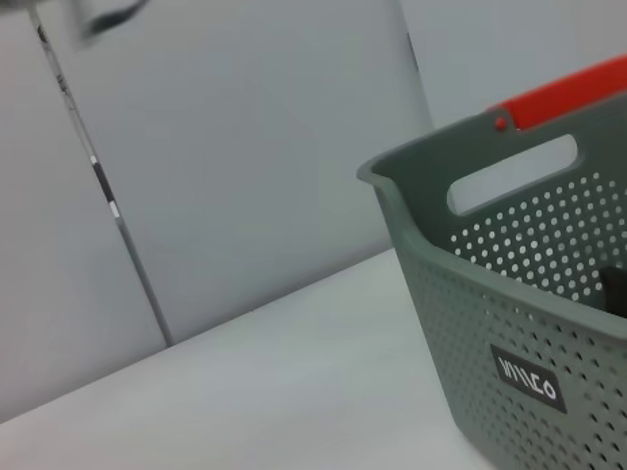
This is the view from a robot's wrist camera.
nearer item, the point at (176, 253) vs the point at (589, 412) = the point at (589, 412)
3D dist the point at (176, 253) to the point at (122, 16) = 258 millimeters
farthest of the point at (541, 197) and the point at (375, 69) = the point at (375, 69)
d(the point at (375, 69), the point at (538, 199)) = 384 millimeters
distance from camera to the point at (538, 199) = 595 millimeters
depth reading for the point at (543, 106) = 582 millimeters
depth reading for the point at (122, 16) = 836 millimeters
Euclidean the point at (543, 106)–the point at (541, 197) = 66 millimeters
